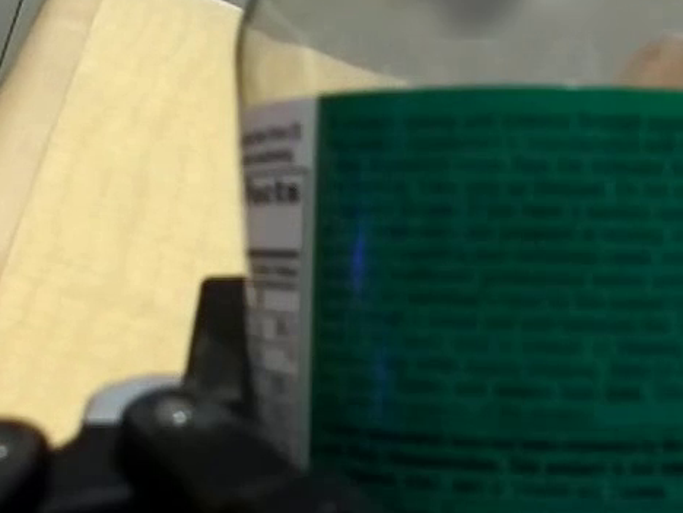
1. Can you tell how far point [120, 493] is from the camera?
114 mm
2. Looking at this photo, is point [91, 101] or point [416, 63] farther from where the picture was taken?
point [91, 101]
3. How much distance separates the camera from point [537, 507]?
113 mm
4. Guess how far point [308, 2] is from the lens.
127 mm
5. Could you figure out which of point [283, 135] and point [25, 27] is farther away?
point [25, 27]
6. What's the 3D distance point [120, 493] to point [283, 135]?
44 mm
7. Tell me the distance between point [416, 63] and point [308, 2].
19 mm
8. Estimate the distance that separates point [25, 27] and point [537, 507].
2257 mm
